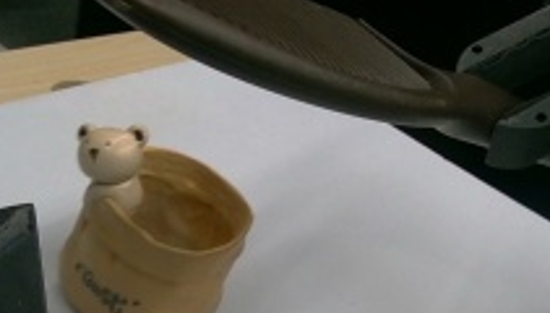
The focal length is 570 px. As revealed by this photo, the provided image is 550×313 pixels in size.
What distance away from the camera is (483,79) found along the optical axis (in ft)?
0.561

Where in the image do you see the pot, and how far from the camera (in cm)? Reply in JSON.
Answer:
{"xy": [160, 254], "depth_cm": 23.8}

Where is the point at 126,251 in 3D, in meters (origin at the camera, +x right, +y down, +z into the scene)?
(-0.065, 0.041, 0.243)

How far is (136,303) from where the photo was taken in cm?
25.4

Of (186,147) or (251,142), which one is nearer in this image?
(186,147)

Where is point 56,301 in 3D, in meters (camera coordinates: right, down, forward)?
(-0.113, 0.074, 0.285)

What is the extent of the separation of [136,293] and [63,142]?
0.597 feet

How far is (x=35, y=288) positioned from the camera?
83 millimetres

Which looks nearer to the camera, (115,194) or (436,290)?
(115,194)

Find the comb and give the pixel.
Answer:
(238, 6)

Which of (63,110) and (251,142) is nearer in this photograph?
(63,110)

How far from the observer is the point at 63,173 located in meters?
0.368

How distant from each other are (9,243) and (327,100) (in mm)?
65

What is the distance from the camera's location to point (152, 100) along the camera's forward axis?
483mm

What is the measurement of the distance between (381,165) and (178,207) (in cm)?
27.7

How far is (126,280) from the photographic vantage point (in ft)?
0.818

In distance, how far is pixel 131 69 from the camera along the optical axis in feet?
1.826

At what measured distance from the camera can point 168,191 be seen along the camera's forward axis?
11.67 inches

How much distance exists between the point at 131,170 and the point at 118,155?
1.1 centimetres
